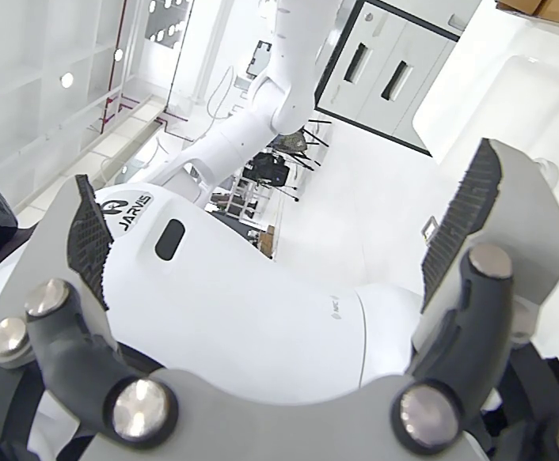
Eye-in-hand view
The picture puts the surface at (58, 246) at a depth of 98 millimetres.
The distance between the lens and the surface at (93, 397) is 72 millimetres.
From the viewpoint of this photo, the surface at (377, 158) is 3279 millimetres away.
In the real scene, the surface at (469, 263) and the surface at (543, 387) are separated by 32 millimetres, point to point.
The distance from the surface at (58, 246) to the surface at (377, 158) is 3355 millimetres.
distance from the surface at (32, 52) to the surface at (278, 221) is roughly 3756 millimetres
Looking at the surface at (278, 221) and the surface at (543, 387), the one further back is the surface at (278, 221).
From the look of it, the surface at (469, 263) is 79 millimetres from the camera.
